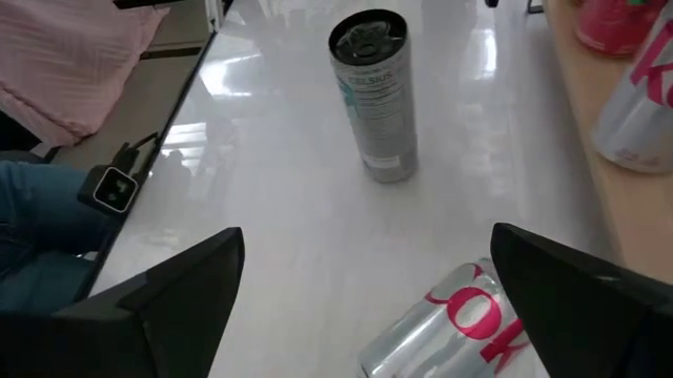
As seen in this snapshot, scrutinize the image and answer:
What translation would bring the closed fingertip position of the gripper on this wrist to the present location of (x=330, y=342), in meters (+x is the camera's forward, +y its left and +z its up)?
(0.176, 0.015, -0.111)

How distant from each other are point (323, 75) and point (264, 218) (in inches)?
8.35

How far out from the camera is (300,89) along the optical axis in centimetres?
44.8

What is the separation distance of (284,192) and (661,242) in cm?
31.2

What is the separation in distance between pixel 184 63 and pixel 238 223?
206.7 cm

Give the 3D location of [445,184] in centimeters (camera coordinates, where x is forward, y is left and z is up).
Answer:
(33.1, -10.7, 0.5)

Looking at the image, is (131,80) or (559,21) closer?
(559,21)

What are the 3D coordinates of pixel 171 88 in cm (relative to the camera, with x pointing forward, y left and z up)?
(199.4, 96.6, 59.2)

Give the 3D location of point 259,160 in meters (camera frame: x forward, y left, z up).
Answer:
(0.404, 0.091, 0.034)

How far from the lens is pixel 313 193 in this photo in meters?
0.36

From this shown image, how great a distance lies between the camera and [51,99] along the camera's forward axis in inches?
70.58

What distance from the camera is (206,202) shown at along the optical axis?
15.45 inches

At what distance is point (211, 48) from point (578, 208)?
1.768 ft

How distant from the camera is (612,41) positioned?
281 mm

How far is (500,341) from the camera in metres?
0.20

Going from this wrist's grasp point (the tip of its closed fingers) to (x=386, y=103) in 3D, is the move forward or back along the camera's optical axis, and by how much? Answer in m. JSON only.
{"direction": "forward", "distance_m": 0.141}

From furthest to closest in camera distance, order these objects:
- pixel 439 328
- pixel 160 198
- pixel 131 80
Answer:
1. pixel 131 80
2. pixel 160 198
3. pixel 439 328

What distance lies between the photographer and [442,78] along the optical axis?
1.306ft

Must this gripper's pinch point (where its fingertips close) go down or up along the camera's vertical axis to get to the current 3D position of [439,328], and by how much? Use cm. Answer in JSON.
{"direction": "down", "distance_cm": 6.9}

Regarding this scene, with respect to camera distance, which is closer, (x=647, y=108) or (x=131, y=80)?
(x=647, y=108)

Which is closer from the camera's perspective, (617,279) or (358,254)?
(617,279)

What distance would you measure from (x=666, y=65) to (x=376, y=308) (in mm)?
252

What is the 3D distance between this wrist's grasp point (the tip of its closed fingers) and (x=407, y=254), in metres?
0.21

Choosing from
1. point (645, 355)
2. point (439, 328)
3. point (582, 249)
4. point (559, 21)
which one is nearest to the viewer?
point (645, 355)

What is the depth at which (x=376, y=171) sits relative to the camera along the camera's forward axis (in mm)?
332

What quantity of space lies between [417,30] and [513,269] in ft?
1.39

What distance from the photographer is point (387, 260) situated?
30.8 cm
